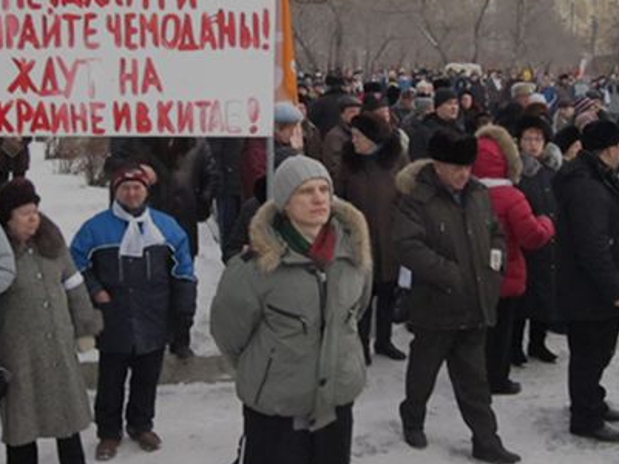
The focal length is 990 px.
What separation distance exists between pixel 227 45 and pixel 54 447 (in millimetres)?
2449

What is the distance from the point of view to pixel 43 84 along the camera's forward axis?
4.71 meters

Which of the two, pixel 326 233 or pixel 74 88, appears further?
pixel 74 88

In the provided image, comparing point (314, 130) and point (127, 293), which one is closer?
point (127, 293)

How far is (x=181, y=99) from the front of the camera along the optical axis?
4.80 m

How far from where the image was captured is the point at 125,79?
15.6ft

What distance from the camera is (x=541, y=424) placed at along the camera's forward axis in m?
5.95

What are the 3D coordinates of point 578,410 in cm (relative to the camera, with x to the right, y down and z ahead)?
(156, 104, 574)

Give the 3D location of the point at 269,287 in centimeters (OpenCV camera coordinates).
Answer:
(-15, 21, 370)

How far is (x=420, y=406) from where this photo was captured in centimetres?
556

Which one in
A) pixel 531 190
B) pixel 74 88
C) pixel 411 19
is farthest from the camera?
pixel 411 19

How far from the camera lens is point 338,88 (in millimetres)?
12104

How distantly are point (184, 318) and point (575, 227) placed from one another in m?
2.21

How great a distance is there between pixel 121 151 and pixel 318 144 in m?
3.09

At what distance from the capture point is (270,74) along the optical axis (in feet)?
16.0

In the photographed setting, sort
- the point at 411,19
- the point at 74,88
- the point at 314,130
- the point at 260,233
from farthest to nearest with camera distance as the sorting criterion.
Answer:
the point at 411,19 > the point at 314,130 > the point at 74,88 > the point at 260,233

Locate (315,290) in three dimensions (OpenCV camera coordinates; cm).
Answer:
(2, 22, 371)

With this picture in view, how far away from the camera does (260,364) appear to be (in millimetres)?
3732

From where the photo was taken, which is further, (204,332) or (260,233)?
(204,332)

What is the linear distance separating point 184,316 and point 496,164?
80.9 inches

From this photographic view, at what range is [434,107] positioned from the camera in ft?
31.2

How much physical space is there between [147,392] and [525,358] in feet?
9.85

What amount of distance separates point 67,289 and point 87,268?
0.28 metres
